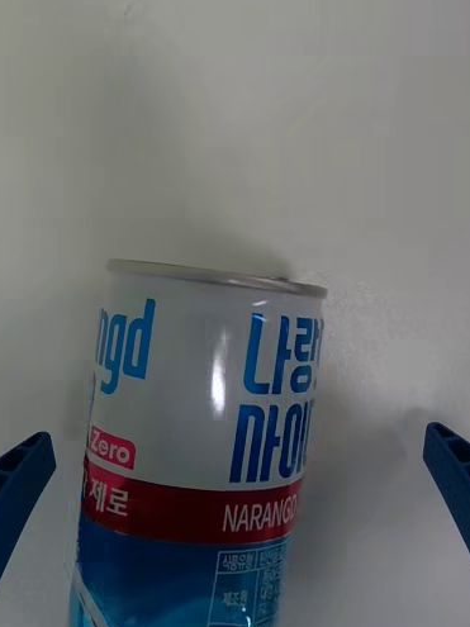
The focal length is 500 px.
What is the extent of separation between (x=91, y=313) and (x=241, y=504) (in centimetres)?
6.9

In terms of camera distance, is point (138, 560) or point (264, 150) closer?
point (138, 560)

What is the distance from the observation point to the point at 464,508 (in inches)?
4.34

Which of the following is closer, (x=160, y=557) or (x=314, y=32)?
(x=160, y=557)

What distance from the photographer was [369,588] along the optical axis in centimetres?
14.1

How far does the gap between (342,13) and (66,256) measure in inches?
3.99

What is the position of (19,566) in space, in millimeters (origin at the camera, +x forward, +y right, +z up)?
(145, -62, -73)

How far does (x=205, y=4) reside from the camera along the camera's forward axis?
13.5 centimetres

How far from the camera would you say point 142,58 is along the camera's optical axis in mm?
136

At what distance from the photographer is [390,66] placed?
13.3 centimetres

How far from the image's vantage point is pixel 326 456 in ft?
0.457

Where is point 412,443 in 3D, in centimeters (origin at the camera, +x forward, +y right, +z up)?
(13.8, 4.9, -3.6)

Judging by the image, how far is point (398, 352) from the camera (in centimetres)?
13.6

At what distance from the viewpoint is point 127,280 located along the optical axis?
10.1 centimetres

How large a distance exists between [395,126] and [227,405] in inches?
3.56

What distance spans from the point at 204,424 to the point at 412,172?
0.291 ft

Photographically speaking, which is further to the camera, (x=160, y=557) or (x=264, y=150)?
(x=264, y=150)

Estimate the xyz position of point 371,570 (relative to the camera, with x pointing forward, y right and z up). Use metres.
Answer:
(0.141, 0.039, -0.073)

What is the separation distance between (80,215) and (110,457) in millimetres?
70

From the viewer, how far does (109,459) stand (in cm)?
10.1

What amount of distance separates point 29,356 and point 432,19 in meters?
0.145
